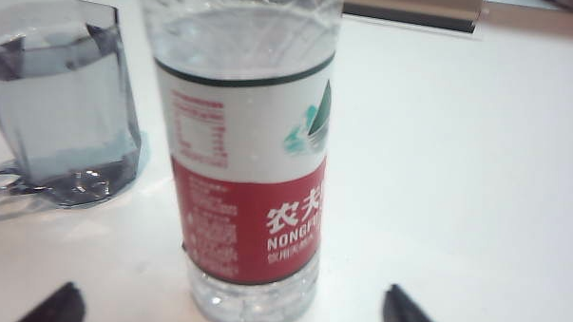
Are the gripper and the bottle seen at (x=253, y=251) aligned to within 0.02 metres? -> No.
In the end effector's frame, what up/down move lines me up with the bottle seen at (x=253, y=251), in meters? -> 0.037 down
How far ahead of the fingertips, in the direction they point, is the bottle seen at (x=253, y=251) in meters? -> 0.049
